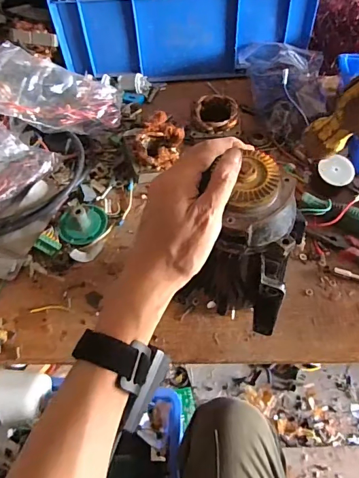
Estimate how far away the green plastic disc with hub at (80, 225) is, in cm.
57.2
